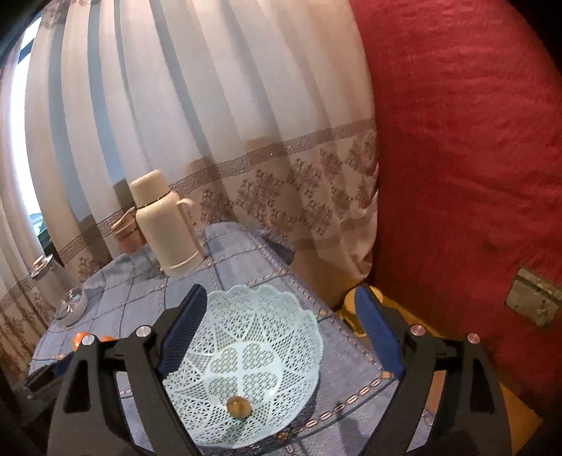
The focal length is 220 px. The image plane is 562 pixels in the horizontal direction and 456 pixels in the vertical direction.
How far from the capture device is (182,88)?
54.9 centimetres

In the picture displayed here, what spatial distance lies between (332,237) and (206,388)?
0.756 metres

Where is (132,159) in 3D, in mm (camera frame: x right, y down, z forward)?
(-444, -213, 522)

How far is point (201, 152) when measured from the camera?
657 millimetres

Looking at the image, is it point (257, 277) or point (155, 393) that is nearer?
point (155, 393)

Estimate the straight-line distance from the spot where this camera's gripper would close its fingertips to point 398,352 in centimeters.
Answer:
8.1

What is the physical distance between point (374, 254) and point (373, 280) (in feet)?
0.541

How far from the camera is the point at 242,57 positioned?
564 millimetres

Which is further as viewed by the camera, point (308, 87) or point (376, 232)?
point (376, 232)

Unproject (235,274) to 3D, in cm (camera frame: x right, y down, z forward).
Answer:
(-8.5, 8.8, 41.6)

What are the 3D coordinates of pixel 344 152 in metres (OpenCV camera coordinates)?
(0.266, -0.314, 0.804)

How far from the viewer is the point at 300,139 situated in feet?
2.332

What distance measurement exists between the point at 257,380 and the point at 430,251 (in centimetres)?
86.2

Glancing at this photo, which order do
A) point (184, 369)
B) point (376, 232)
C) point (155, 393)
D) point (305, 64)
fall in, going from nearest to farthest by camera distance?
point (155, 393) → point (184, 369) → point (305, 64) → point (376, 232)

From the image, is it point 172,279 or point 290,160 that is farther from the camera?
point 290,160

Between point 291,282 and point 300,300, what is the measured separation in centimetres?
4.9

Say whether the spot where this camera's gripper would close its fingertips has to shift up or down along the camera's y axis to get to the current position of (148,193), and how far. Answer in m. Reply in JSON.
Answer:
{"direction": "up", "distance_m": 0.116}

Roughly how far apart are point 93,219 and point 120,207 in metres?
0.128

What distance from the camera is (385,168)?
892 mm

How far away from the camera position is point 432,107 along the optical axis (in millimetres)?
557

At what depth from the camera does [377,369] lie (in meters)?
0.185

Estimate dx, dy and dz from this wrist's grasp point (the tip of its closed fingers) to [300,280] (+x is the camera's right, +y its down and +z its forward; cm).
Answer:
(3.7, 5.4, 24.7)

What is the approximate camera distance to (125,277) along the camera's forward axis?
52.3cm

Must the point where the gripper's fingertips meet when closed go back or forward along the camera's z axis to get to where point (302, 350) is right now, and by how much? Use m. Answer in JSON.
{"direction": "forward", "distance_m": 0.083}

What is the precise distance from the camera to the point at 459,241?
0.599 meters

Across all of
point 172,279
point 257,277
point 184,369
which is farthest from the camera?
point 172,279

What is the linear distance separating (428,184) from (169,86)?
3.322ft
